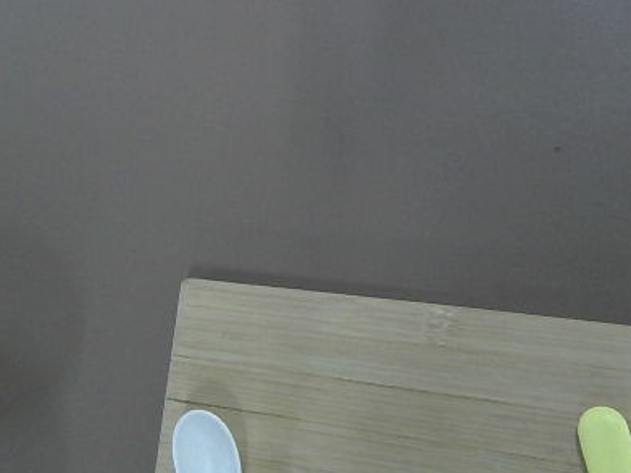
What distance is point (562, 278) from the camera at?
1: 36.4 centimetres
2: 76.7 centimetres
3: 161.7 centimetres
1
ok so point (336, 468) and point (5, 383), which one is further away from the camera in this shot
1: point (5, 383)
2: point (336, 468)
1
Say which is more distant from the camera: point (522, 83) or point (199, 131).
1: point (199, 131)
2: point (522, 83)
1
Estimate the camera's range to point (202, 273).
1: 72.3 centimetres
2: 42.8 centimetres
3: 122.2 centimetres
2
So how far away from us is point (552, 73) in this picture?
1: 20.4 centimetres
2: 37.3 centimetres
2
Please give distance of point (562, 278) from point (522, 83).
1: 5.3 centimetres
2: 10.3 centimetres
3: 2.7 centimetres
2
